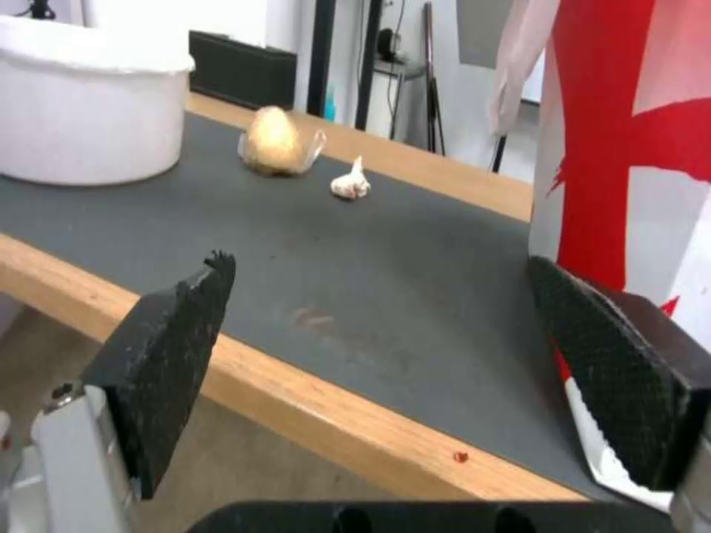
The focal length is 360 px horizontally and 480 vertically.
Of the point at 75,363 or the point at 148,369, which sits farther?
the point at 75,363

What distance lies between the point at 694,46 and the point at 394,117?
5.948ft

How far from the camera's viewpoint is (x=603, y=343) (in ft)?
0.298

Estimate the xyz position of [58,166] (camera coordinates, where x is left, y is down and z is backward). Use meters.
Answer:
(0.279, -0.070, -0.336)

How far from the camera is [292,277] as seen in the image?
31.2cm

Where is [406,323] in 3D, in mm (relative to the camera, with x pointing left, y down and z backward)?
(-39, 35, -293)

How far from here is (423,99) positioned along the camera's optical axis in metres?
2.686

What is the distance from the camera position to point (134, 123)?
1.159 feet

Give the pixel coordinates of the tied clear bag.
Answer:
[275, 151]

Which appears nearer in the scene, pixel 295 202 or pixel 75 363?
pixel 295 202

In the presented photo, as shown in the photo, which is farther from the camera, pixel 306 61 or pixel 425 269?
pixel 306 61

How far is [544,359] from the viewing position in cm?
29.1

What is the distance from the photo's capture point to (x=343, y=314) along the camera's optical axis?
28.5 cm

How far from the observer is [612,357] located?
0.087m

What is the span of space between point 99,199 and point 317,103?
0.714 metres

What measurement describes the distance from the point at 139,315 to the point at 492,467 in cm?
19.4

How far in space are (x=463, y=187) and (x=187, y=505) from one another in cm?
92.4

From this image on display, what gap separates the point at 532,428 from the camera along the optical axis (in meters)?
0.235
